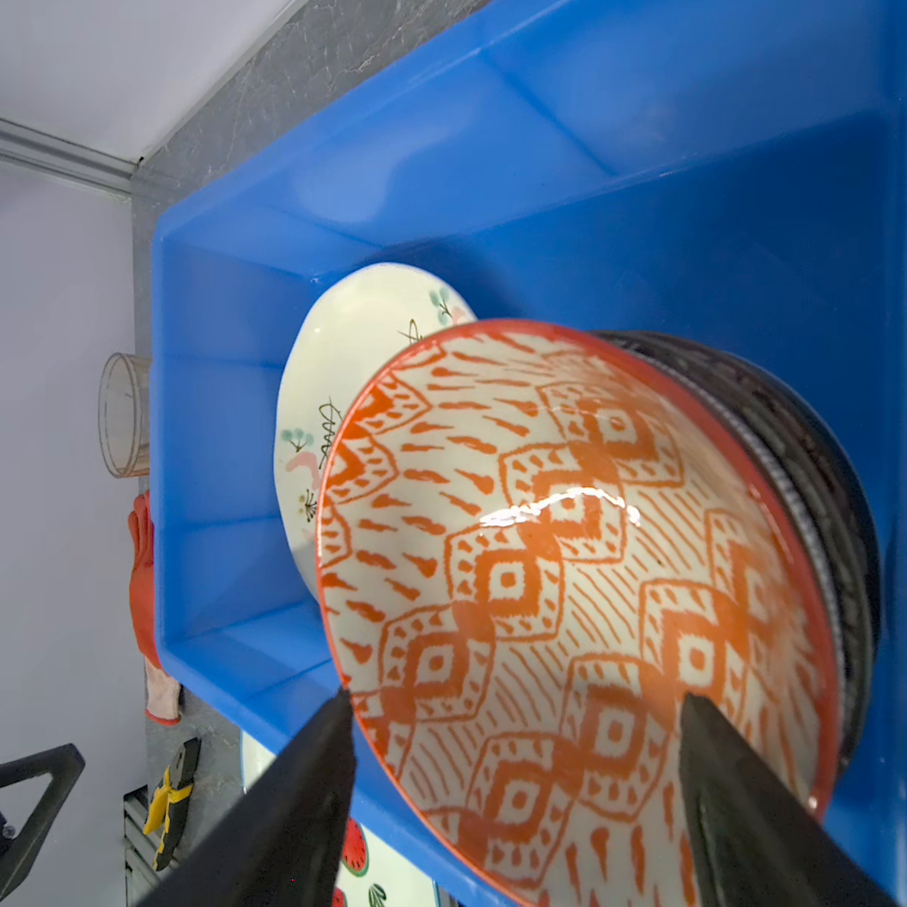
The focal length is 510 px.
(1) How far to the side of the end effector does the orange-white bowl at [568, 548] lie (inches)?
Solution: Right: 0.6 in
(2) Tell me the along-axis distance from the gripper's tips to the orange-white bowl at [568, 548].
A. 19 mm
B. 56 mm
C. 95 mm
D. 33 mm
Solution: B. 56 mm
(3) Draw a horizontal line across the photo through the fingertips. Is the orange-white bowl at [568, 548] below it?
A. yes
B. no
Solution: B. no
